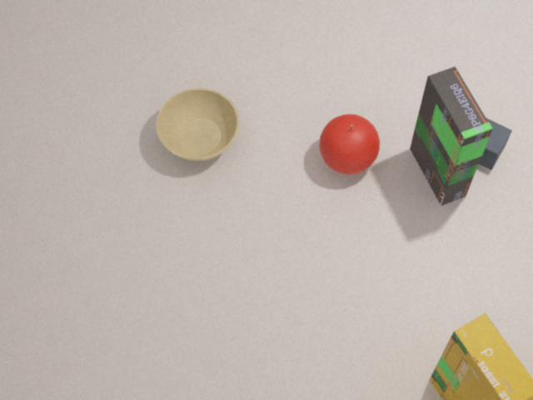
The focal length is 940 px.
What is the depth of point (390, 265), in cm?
119.1
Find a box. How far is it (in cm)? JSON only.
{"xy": [449, 135], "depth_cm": 111.2}
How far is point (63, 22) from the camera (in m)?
1.37
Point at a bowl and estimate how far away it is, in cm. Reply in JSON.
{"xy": [197, 124], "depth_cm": 128.3}
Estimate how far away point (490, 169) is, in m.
1.25
